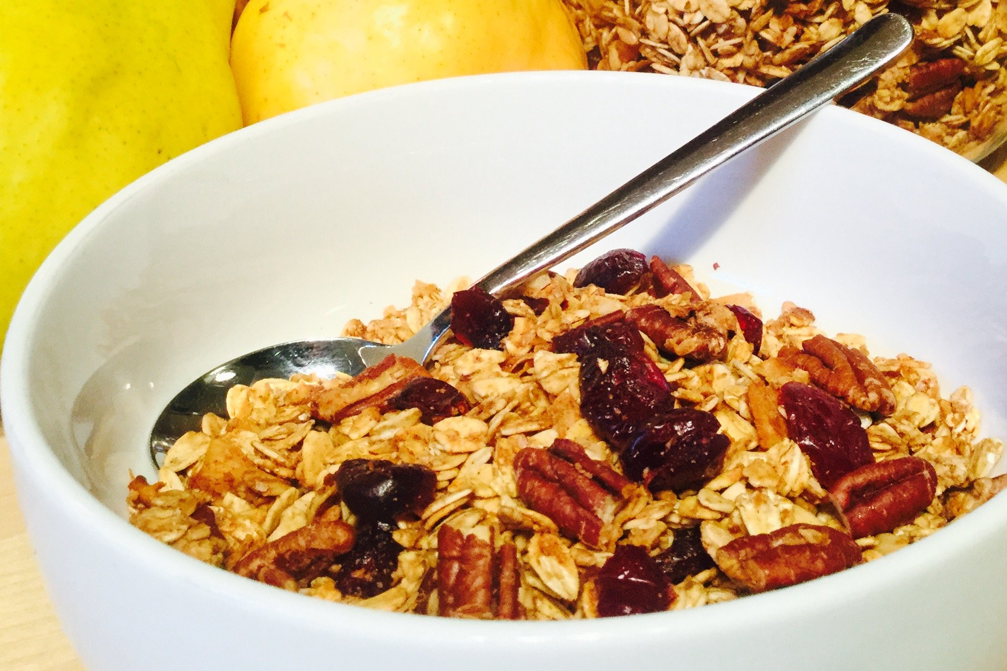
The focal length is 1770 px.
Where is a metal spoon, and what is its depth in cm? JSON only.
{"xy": [568, 235], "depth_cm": 33.6}
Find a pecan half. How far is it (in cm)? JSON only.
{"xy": [786, 556], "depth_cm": 26.7}
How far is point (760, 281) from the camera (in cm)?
34.8
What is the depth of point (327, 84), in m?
0.369
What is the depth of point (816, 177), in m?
0.337
